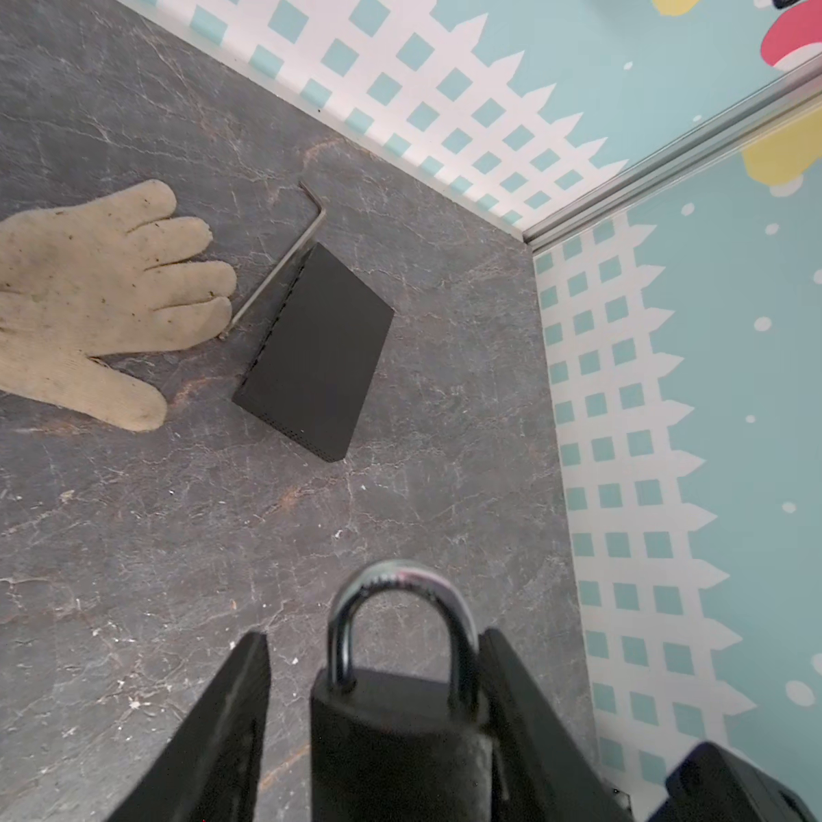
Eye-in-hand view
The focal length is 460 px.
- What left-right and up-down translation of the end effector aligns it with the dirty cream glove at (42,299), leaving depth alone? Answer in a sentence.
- Go 20.2 centimeters to the left and 1.0 centimeters up.
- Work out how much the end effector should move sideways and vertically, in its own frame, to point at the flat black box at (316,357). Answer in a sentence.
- The in-plane displacement from the gripper axis to the flat black box at (316,357) amounts to 3.8 centimeters to the left and 5.9 centimeters down.
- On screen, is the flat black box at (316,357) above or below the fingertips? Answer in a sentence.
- The flat black box at (316,357) appears above the fingertips in the frame.
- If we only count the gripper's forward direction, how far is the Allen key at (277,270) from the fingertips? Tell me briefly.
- 35.2 centimeters ahead.
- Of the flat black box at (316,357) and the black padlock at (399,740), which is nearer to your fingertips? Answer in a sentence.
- That's the black padlock.
